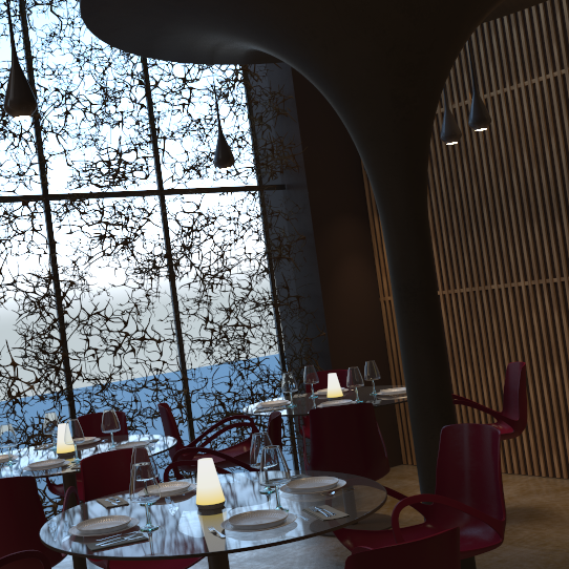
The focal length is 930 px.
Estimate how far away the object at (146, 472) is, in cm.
481.2
